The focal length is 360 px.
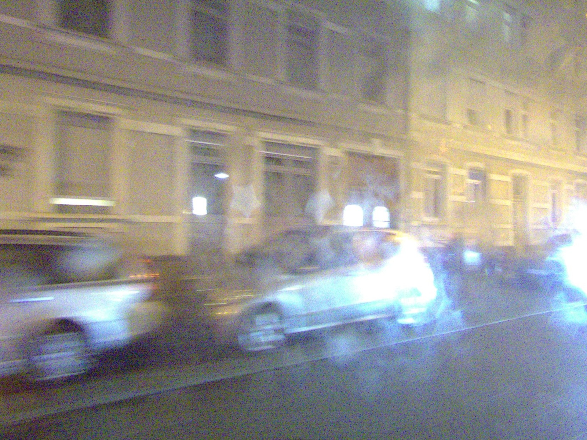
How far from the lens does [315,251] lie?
592 cm

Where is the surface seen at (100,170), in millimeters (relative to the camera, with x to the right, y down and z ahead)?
(-4149, -1019, 7851)

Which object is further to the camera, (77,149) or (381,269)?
(77,149)

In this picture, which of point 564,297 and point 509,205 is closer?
point 564,297

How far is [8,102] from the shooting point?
6.95 m

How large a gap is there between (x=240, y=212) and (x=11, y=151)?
4705mm

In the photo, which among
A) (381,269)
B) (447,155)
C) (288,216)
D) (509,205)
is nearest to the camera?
(381,269)

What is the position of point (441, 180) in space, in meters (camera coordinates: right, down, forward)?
(5.43, -1.39, 13.19)

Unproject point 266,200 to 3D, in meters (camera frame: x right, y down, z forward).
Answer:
(-0.75, -0.54, 10.14)

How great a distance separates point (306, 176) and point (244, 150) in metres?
2.09

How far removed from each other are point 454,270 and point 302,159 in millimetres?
6717

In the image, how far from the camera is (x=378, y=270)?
5456mm

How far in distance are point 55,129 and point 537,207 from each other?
59.8ft

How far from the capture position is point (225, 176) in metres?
9.28

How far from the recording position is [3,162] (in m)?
6.90

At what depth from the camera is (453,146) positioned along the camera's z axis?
1323cm

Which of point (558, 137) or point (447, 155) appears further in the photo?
point (558, 137)

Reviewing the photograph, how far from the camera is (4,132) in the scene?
6.92 m

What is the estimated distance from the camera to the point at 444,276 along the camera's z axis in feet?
36.4

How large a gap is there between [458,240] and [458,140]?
143 inches

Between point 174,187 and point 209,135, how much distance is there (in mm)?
1617

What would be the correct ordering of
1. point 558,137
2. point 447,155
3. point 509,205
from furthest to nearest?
1. point 558,137
2. point 509,205
3. point 447,155

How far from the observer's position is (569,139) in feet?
58.2
